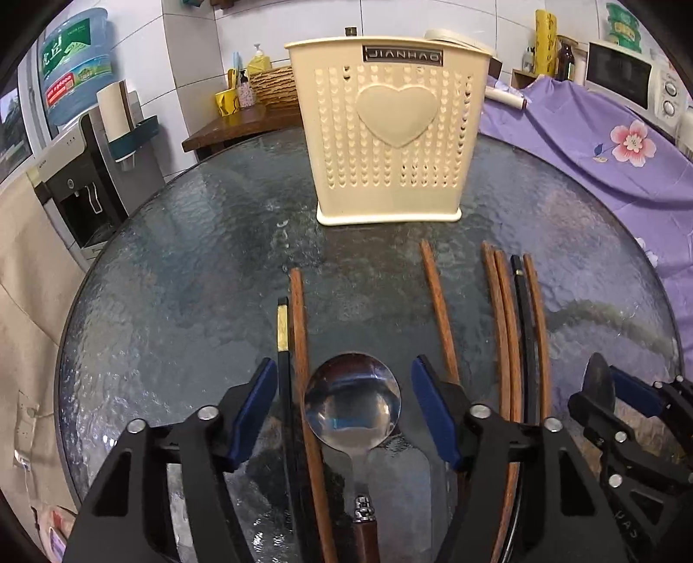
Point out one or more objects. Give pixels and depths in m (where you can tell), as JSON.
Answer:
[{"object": "water dispenser", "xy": [82, 173]}, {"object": "round glass table", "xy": [195, 260]}, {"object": "cream perforated utensil holder", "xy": [386, 130], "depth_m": 0.162}, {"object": "round steel spoon", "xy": [352, 400], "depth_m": 0.115}, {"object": "microwave", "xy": [623, 82]}, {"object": "basket", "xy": [273, 87], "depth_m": 0.563}]

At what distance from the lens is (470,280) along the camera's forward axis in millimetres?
181

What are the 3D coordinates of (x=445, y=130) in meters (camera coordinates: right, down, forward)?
(0.074, -0.119, 0.160)

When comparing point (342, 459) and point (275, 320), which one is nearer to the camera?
point (342, 459)

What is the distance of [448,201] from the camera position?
0.21 m

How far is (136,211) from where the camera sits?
1.046 feet

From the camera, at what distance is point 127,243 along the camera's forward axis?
25.9cm

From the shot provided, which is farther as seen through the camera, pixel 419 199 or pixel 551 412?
pixel 419 199

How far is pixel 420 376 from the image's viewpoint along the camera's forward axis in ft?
0.34

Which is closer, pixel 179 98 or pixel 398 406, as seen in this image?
pixel 398 406

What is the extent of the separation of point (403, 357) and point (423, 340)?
0.055 feet

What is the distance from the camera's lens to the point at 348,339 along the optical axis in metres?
0.16

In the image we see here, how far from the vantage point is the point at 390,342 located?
6.06 inches

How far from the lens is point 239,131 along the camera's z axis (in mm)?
611

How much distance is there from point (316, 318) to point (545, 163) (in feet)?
1.66

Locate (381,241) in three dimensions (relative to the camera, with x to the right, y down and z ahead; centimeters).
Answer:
(2.9, -4.1, 21.3)

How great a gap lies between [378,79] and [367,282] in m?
0.14

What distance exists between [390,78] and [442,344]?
173 millimetres
